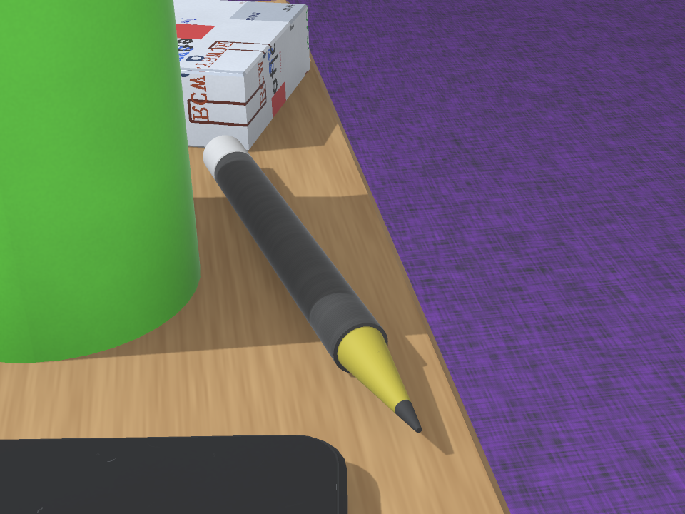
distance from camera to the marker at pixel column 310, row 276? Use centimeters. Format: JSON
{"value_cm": 24.7}
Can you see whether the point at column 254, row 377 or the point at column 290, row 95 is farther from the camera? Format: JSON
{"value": "point at column 290, row 95"}
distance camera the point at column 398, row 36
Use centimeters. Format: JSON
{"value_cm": 289.2}
